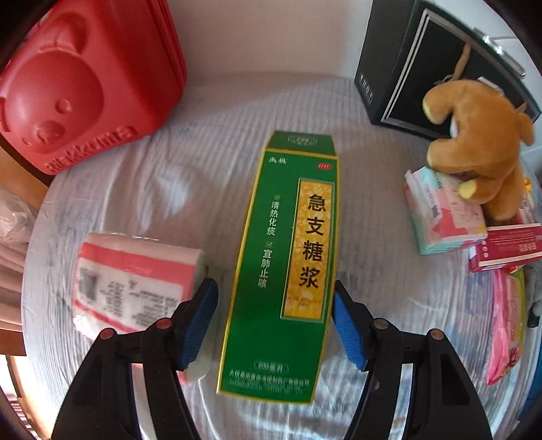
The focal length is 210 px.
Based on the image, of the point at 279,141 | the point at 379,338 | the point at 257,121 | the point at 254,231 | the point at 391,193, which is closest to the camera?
the point at 379,338

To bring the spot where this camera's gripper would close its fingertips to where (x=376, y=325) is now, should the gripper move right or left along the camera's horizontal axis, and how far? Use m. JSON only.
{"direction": "right", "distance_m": 0.042}

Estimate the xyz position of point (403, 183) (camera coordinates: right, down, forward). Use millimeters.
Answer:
(141, -49, 185)

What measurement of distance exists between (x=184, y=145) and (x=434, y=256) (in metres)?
0.30

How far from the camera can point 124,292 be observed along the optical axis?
118 mm

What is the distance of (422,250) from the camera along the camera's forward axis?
0.498 feet

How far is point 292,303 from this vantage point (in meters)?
0.10

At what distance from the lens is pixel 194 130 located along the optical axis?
8.91 inches

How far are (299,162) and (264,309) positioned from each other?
9.9 cm

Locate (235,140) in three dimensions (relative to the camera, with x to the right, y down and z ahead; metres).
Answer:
(-0.040, -0.098, 0.215)

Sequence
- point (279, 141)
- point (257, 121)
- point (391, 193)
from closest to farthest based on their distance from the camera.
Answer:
1. point (279, 141)
2. point (391, 193)
3. point (257, 121)

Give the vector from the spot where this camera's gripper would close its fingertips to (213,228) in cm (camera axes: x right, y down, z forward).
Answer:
(-5.3, -3.6, 5.7)

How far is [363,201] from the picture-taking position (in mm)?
183

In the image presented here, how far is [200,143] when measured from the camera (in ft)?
0.71

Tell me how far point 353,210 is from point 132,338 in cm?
18.6

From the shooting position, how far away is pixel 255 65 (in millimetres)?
237

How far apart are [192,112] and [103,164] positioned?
0.16 m

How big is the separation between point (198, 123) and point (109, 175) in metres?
0.14

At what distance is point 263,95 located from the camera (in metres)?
0.24

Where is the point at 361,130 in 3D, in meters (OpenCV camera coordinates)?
(0.108, -0.118, 0.213)

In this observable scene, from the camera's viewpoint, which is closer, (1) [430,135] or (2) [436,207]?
(2) [436,207]

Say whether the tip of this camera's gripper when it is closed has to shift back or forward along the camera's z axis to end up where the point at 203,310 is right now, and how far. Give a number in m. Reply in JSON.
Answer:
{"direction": "back", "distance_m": 0.042}

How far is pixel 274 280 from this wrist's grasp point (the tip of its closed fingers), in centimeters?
2.1

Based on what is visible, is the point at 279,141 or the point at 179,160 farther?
the point at 179,160

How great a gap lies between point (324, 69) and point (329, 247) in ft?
0.92

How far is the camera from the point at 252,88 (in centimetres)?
24.6
